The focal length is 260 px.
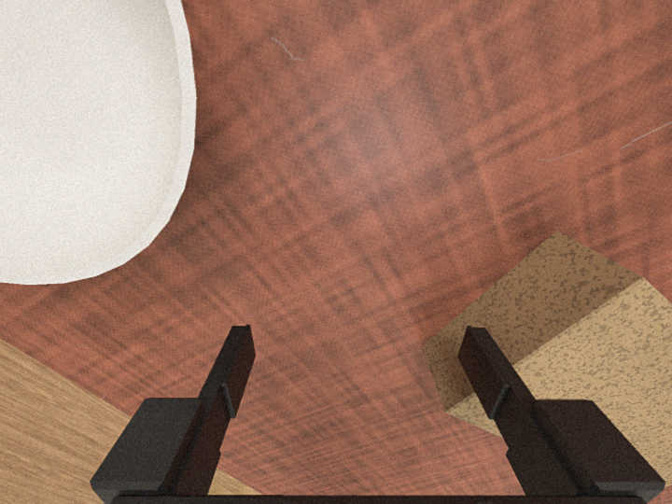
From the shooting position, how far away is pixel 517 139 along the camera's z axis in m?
0.095

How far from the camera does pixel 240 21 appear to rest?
3.09 inches

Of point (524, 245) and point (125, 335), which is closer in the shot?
point (524, 245)

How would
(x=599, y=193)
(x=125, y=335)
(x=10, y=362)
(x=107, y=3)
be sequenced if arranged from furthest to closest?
(x=10, y=362) > (x=125, y=335) > (x=599, y=193) > (x=107, y=3)

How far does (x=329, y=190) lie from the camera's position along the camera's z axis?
10.3 cm

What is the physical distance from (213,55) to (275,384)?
16.0 centimetres

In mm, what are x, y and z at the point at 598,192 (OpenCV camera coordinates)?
(104, -23, 105)

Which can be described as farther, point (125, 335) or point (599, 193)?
point (125, 335)

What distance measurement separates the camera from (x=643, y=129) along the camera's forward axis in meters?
0.094

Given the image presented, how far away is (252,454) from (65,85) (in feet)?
0.771

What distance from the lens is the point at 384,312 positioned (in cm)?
13.3

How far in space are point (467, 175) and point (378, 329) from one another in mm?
84

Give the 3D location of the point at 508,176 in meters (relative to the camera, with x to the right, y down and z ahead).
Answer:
(0.066, -0.029, 0.101)

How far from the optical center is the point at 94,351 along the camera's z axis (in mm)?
145

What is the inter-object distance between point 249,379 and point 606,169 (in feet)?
0.642

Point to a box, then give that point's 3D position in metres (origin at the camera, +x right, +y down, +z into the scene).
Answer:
(572, 343), at (0.083, 0.032, 0.093)

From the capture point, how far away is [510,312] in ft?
0.364

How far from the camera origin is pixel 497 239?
114 mm
